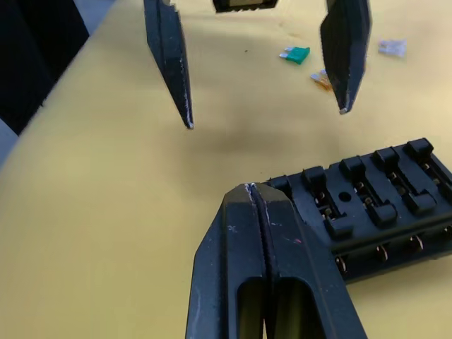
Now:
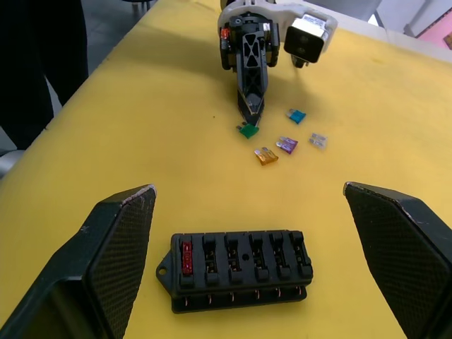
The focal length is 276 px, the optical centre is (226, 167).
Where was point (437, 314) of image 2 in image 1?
on the gripper
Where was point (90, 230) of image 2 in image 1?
on the gripper
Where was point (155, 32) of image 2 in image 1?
out of view
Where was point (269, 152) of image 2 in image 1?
hidden
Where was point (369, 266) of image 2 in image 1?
on the gripper
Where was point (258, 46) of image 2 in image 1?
out of view
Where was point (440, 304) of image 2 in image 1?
on the gripper
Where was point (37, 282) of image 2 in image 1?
on the gripper
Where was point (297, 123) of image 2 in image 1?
hidden
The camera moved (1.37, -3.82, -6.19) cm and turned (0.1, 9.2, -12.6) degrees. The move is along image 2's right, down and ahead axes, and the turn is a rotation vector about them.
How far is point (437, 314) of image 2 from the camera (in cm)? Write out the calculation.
Match in image 1: it moves with the camera, so can't triangulate
Depth ~ 6.0 cm
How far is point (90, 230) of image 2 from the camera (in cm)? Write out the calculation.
Match in image 1: it moves with the camera, so can't triangulate
Depth ~ 6.6 cm
